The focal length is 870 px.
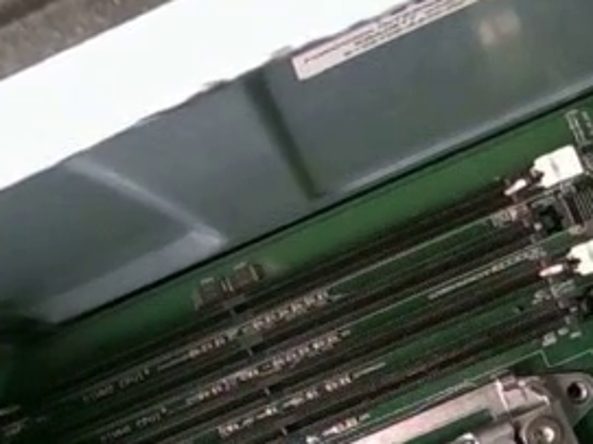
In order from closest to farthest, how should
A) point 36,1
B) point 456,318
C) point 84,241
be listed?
point 36,1, point 84,241, point 456,318

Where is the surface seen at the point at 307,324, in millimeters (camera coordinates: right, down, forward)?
(3, 24, 204)

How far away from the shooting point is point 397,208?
0.205 metres

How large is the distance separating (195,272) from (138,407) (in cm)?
3.6

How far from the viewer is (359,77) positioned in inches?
4.68

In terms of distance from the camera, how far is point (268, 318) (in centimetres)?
20.5

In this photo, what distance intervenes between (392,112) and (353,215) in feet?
0.195

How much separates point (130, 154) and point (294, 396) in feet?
0.341

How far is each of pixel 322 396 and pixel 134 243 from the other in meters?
0.059

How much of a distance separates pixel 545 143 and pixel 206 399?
100 mm

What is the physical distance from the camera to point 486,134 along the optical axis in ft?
0.663

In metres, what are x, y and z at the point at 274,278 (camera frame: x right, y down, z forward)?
(-0.005, 0.014, 0.206)

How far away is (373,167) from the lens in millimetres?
191

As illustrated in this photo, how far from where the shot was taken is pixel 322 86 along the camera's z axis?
0.115 metres

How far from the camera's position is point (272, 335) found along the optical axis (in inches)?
8.06

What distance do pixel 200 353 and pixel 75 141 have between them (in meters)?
0.149

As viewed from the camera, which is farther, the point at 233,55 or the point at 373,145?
the point at 373,145

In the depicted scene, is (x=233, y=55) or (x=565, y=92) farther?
(x=565, y=92)

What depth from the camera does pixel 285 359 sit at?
20.4 centimetres

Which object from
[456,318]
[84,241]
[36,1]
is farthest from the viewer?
[456,318]

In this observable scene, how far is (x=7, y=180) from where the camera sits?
0.063 metres

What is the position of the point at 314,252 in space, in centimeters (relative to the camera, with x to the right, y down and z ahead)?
(0.4, 0.8, 20.6)
